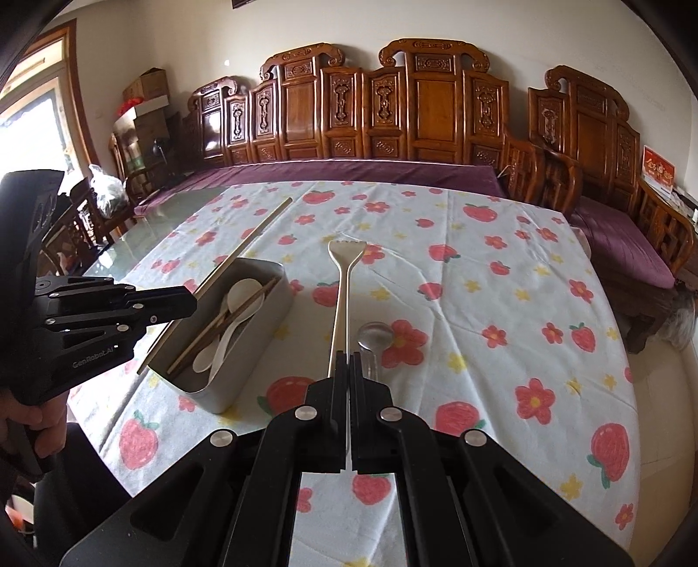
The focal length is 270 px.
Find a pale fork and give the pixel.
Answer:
[343, 279]

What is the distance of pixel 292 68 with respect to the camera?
104.0 cm

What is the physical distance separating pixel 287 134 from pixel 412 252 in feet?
4.10

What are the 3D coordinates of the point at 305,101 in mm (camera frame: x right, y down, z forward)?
(-221, -1014, 1139)

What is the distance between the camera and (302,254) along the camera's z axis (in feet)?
1.49

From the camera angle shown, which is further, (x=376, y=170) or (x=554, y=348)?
(x=376, y=170)

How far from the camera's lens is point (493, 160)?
97.9cm

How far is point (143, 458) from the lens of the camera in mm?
207

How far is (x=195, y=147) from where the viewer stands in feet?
4.94

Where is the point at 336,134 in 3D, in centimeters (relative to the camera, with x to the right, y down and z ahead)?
(-5.6, -80.8, 119.1)

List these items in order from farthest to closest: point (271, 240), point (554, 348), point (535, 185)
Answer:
point (535, 185) > point (271, 240) > point (554, 348)

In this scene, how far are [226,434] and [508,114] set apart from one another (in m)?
1.38

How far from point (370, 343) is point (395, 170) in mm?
934

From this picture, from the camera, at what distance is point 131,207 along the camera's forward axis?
4.247ft

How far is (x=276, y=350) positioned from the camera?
12.48 inches

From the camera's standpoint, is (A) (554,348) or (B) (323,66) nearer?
(A) (554,348)

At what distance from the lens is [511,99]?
81.4 cm

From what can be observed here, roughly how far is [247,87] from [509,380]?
1861 millimetres
